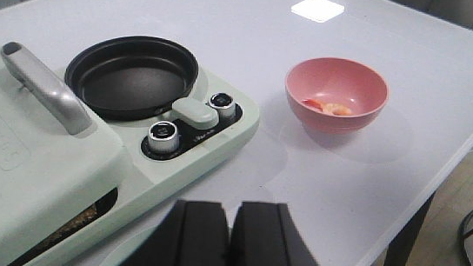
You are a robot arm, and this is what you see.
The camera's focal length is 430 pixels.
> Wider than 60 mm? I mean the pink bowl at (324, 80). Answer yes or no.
Yes
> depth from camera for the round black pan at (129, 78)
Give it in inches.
The estimated depth of the round black pan at (129, 78) from the camera is 22.7 in.
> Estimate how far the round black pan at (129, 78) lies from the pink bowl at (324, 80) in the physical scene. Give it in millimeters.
Measured point to point, the pink bowl at (324, 80) and the round black pan at (129, 78) are 276 mm apart.
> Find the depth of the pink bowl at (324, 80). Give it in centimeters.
Measured from the camera, the pink bowl at (324, 80) is 62.0 cm away.
